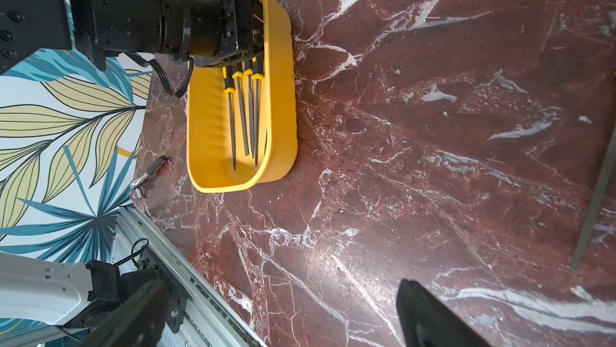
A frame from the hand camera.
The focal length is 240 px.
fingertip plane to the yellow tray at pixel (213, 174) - 24.6 cm.
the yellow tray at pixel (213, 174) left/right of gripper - Left.
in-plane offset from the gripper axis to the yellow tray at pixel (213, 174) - Left by 10.2 cm, then down by 9.7 cm.
